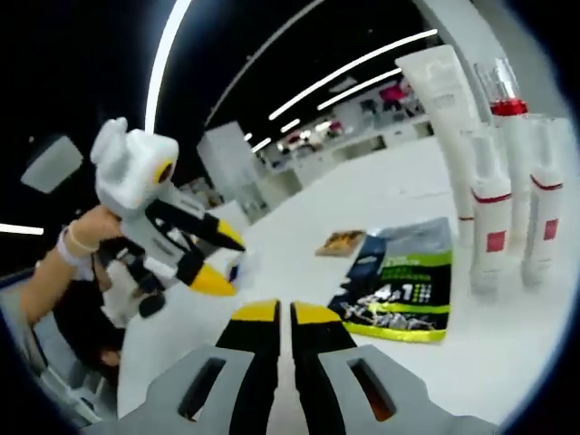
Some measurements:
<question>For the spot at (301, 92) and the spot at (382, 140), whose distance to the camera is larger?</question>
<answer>The spot at (301, 92).</answer>
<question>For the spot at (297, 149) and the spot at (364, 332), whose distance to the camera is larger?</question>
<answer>The spot at (297, 149).</answer>
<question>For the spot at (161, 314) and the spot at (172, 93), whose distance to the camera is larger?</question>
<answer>The spot at (172, 93).</answer>
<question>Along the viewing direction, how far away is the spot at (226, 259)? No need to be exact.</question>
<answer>0.5 m.</answer>
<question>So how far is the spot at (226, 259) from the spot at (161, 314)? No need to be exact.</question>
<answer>0.2 m.</answer>
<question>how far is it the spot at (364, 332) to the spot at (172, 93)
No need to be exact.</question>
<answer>3.5 m.</answer>
